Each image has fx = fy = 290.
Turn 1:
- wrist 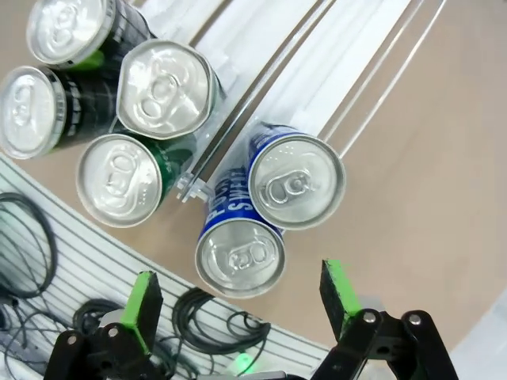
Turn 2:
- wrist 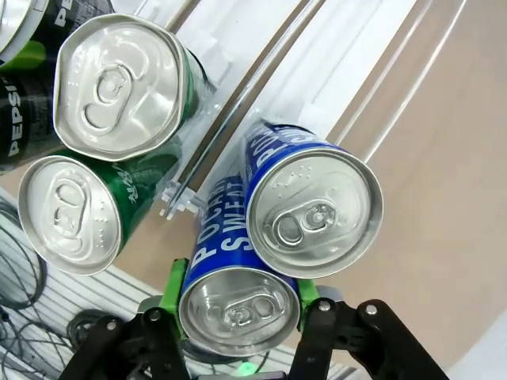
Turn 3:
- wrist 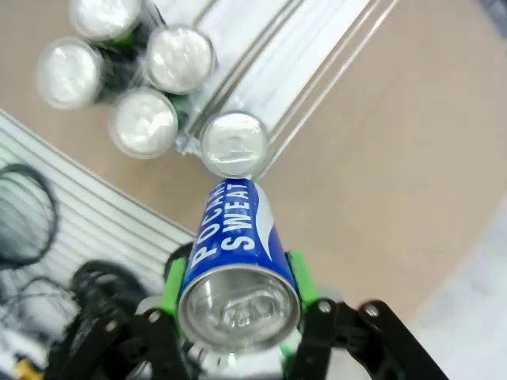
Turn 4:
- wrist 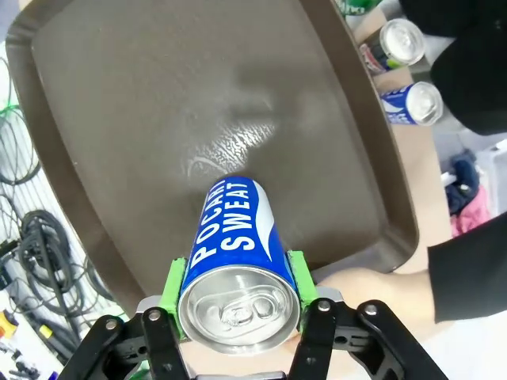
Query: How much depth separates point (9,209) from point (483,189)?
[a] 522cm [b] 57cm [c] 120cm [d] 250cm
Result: [b]
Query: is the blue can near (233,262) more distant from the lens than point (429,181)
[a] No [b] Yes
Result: [a]
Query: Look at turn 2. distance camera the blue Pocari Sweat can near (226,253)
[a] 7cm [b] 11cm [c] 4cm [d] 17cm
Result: [b]
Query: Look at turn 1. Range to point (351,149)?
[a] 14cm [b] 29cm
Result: [b]
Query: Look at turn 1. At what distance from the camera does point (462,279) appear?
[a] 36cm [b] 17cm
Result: [a]
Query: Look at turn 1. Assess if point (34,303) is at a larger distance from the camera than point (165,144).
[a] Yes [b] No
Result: [a]
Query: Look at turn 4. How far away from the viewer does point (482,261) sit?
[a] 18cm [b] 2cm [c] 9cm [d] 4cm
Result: [a]
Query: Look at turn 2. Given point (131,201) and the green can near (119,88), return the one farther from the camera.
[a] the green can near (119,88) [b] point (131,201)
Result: [b]
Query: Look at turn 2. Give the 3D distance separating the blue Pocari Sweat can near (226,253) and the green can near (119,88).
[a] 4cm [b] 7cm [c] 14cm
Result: [b]
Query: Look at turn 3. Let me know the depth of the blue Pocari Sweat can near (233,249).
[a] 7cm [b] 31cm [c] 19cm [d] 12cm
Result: [d]
